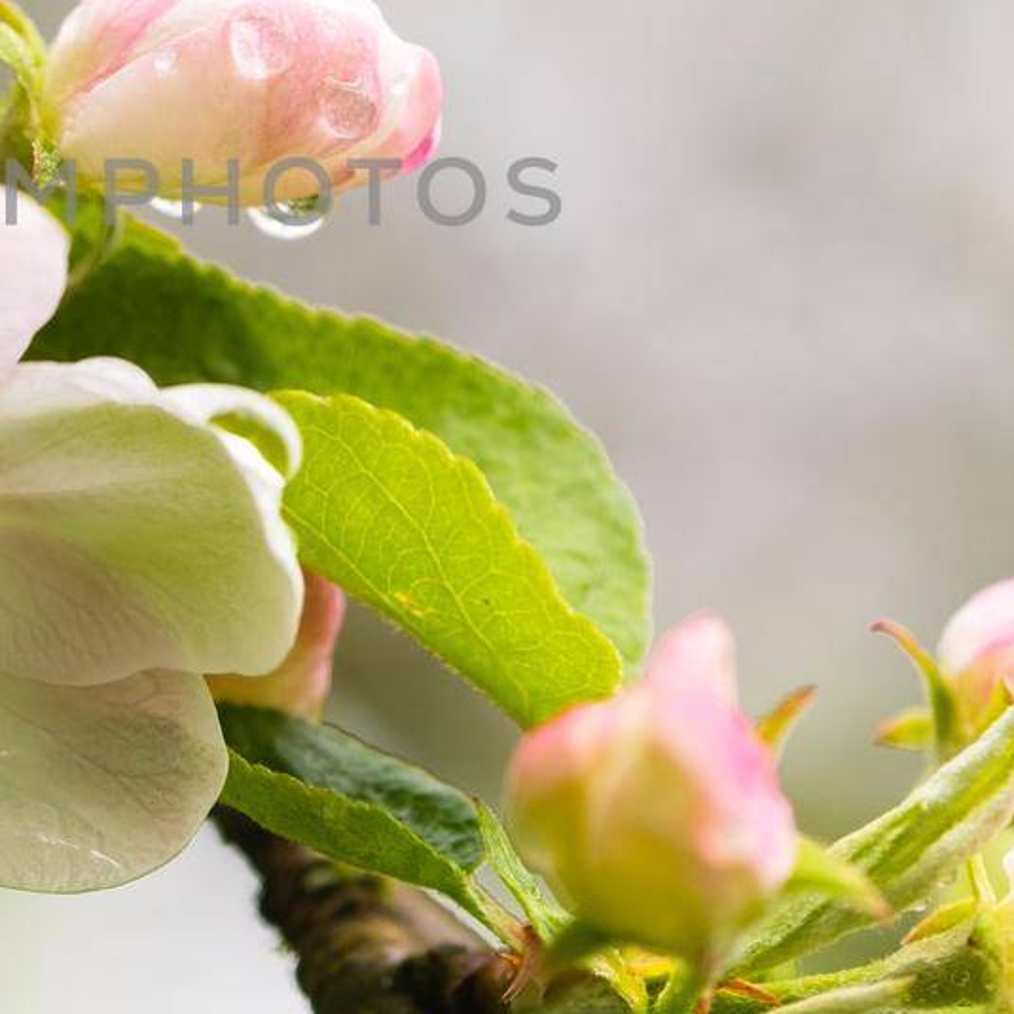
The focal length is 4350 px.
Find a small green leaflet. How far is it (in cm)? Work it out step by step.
Pixel: (389, 374)
Edges: (105, 266), (643, 550)
Size in pixels = sqrt((643 - 105)**2 + (550 - 266)**2) = 608 px
Real size ~ 3.5 cm
Depth = focal length * real size / size in pixels = 4350 * 3.5 / 608 = 25.0 cm
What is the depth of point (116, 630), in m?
0.224
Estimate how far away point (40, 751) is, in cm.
22.5
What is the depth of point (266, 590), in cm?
21.6
